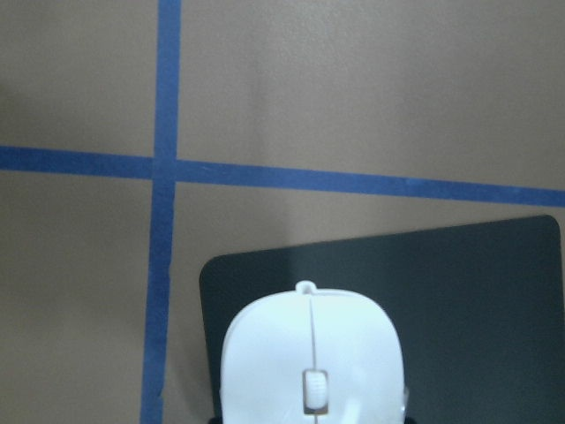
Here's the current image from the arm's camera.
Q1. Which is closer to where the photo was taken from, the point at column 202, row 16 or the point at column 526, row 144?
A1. the point at column 202, row 16

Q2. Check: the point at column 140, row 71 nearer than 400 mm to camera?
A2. yes

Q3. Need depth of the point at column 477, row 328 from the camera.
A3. 229 mm

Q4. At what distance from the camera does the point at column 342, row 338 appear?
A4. 121 mm

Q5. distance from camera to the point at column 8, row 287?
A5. 172 mm

